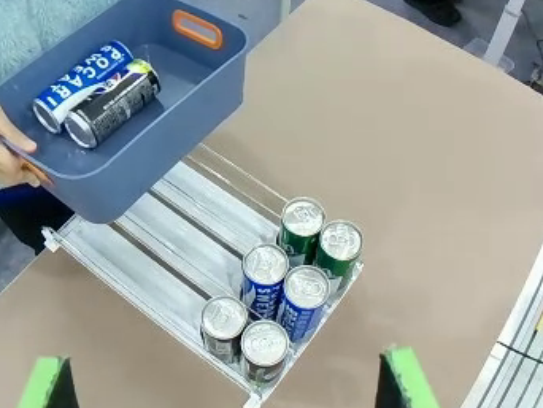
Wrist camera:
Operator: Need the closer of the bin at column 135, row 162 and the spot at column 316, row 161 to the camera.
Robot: the bin at column 135, row 162
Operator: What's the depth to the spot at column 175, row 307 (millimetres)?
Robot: 748 millimetres
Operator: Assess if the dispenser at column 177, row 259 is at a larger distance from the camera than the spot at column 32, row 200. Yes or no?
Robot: no
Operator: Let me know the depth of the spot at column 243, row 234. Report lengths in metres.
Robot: 0.808 metres
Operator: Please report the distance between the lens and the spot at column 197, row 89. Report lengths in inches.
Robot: 23.1 inches
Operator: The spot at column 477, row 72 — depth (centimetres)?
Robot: 101.5 centimetres
